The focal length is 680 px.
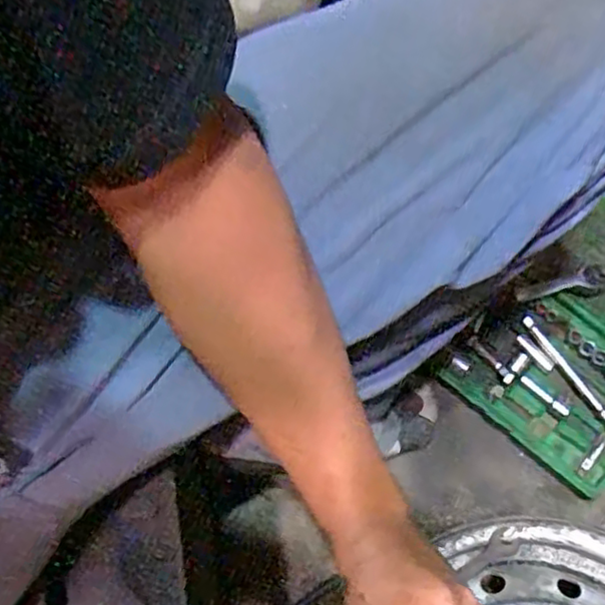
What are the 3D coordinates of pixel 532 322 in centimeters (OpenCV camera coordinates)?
(24.8, 2.4, 71.6)

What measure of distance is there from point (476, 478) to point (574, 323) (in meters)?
0.201

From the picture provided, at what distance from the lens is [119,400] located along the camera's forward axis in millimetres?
418

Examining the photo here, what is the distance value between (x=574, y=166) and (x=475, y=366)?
355 mm

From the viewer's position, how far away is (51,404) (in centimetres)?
40.8

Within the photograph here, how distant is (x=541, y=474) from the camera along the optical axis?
0.670m

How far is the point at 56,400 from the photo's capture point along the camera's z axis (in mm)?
409

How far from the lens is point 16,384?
0.406 meters

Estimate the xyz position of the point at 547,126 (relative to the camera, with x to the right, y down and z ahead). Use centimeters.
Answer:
(13.4, -9.1, 38.0)

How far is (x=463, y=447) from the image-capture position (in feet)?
2.281

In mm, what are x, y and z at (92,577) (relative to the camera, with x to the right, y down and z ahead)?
(-153, 204, 491)

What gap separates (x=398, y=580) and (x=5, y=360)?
251 millimetres

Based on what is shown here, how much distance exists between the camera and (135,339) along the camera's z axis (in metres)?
0.408

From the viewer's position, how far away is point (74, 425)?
0.411 m

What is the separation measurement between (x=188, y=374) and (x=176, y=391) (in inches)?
0.52

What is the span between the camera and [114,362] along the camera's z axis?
0.410m
